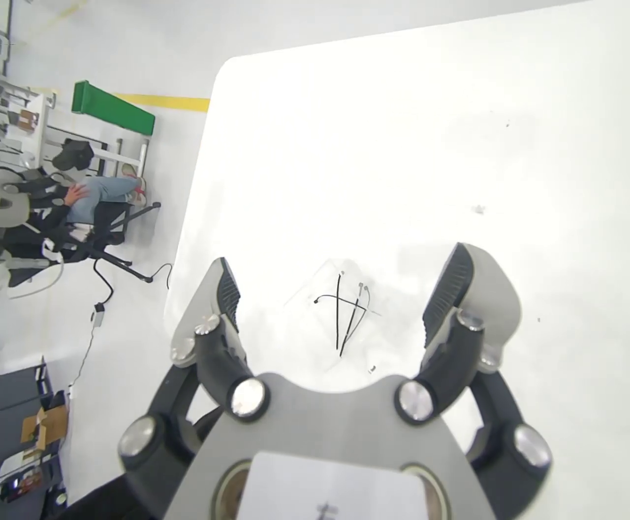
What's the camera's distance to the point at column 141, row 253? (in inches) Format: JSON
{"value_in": 83.7}
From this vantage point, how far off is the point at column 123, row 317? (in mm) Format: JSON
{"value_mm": 2290}
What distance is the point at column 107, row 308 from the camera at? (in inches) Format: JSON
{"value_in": 98.4}
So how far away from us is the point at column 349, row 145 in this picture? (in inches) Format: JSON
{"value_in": 11.3}
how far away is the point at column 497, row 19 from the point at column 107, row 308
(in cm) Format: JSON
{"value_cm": 369.8}
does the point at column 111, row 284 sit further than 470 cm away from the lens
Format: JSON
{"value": false}
